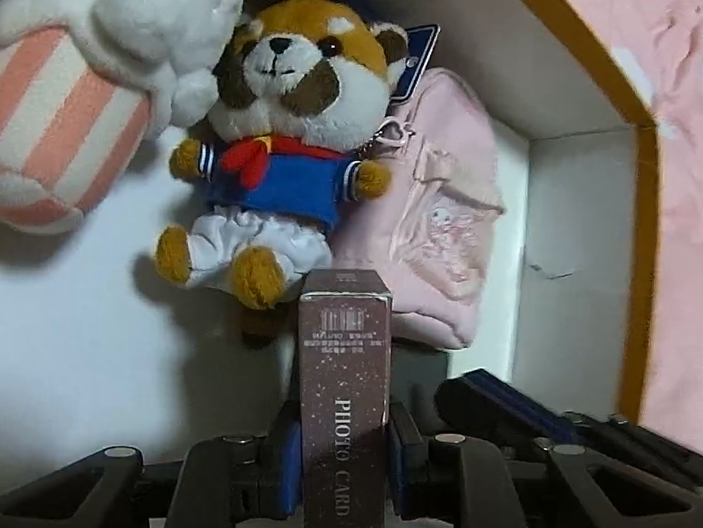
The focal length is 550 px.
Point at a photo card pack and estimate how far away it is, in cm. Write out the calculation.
Location: (345, 420)
Endpoints: (300, 419), (386, 419)
Span in pixels = 386 - 300 = 86 px
Real span: about 2.0 cm
Depth = focal length * real span / span in pixels = 550 * 2.0 / 86 = 12.8 cm
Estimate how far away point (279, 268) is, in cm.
15.7
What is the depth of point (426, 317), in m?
0.21
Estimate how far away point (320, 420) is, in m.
0.12
